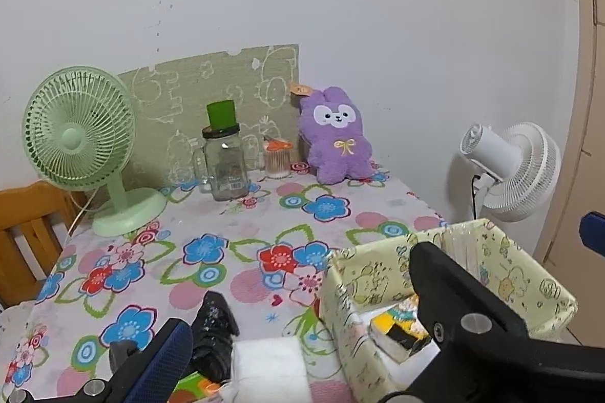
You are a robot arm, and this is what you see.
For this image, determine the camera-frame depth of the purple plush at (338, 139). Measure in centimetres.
about 60.8 centimetres
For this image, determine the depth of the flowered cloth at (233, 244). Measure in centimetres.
about 47.3 centimetres
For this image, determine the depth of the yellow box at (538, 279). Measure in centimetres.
about 24.7 centimetres
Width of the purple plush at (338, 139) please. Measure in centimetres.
about 12.6 centimetres
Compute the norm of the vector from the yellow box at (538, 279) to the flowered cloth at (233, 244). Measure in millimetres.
about 410 millimetres
